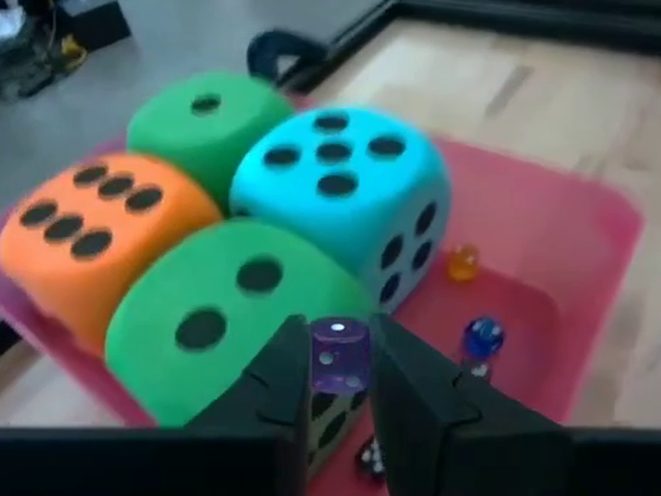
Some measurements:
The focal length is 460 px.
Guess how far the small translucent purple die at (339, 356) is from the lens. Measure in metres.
0.10
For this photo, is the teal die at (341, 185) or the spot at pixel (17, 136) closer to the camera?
teal die at (341, 185)
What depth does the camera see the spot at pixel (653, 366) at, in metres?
0.21
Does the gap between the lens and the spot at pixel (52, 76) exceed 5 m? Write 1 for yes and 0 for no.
0
